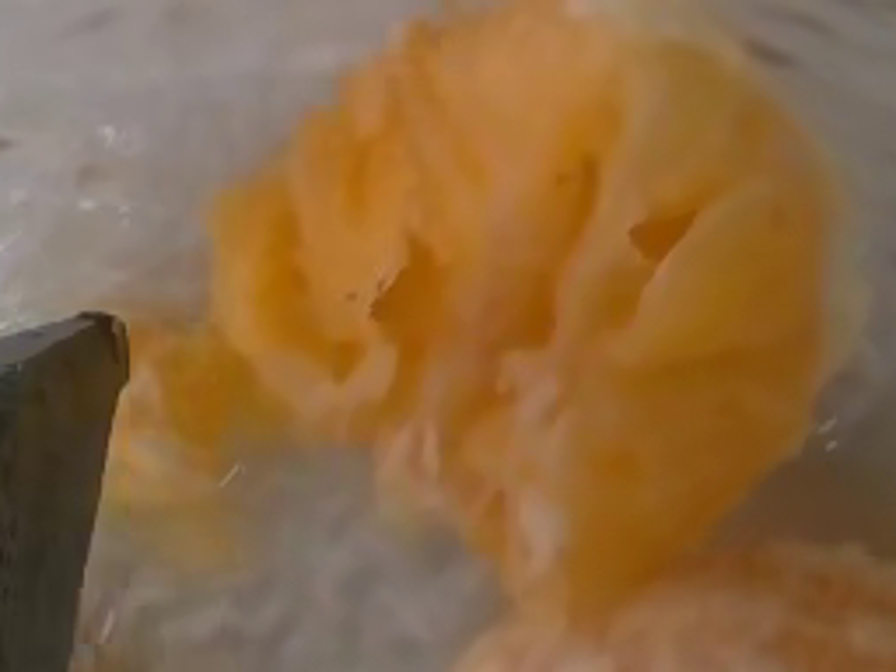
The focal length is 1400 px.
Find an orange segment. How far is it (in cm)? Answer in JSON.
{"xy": [530, 267], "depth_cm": 10.8}
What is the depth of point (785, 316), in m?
0.105
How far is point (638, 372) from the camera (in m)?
0.105
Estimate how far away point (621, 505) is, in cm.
10.8
